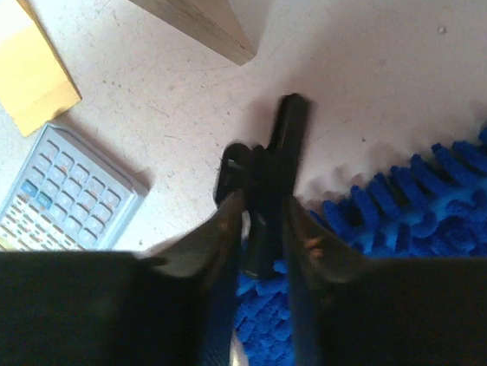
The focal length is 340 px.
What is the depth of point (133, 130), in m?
0.22
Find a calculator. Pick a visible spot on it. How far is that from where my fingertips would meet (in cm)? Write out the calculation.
Where the fingertips would meet: at (264, 201), depth: about 14.9 cm
Calculator: at (71, 200), depth: about 21.7 cm
Forward = object depth - fingertip depth = 21.7 - 14.9 = 6.8 cm
Right of the fingertips: about -12.4 cm
Down from the fingertips: about 0.8 cm
Distance = sqrt(forward^2 + right^2 + down^2) = sqrt(6.8^2 + (-12.4)^2 + 0.8^2) = 14.2 cm
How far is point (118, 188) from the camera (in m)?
0.21
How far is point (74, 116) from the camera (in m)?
0.23
